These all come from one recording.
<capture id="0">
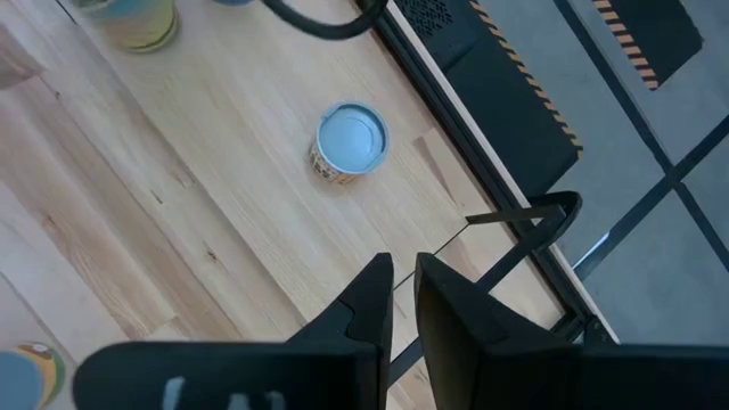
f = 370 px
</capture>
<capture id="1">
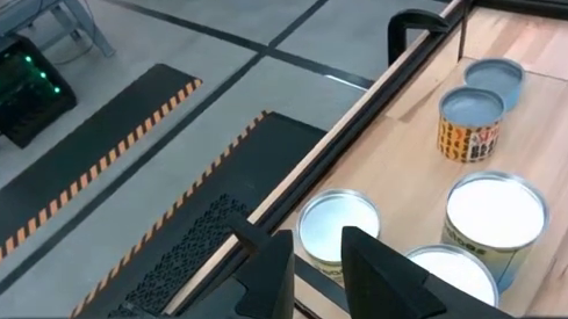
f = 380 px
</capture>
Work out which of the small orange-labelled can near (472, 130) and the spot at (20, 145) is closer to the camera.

small orange-labelled can near (472, 130)

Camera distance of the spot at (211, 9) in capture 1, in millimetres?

2806

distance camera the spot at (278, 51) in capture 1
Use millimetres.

2246

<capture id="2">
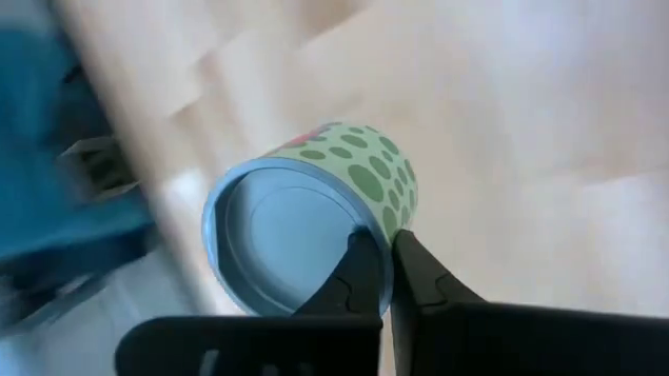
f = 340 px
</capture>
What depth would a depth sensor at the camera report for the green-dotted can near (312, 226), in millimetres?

113

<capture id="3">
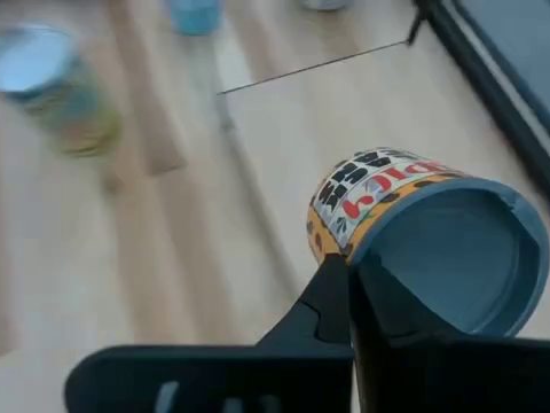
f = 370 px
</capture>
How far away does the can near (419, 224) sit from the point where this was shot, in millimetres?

118

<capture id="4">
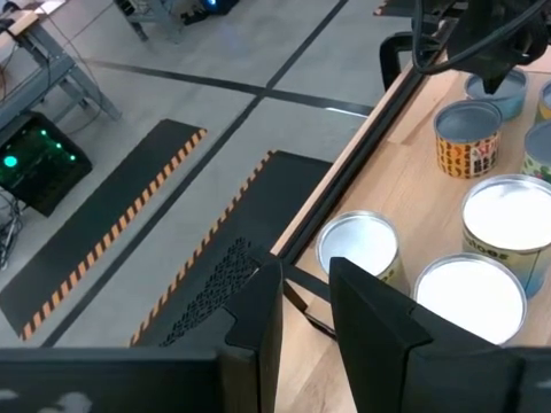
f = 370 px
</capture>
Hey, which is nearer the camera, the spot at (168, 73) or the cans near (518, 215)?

cans near (518, 215)

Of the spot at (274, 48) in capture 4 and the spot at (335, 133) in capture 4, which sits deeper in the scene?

spot at (274, 48) in capture 4

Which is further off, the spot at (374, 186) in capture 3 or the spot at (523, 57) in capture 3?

spot at (523, 57) in capture 3

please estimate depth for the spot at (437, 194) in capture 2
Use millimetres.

222

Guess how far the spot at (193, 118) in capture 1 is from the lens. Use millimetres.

2049

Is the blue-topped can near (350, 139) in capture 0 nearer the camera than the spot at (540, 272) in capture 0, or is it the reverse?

blue-topped can near (350, 139) in capture 0

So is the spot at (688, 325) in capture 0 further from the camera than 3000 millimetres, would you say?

No

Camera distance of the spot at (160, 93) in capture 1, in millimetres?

2288

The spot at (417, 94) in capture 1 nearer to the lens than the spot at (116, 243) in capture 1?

Yes

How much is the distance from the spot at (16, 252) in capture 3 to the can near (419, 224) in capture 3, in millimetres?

353

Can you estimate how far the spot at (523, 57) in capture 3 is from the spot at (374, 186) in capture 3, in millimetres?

1824

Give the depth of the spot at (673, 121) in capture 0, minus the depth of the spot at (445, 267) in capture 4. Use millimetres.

1467

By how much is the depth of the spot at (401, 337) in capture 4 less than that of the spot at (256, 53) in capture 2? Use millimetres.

175

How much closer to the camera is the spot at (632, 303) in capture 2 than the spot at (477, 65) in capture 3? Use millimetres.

190

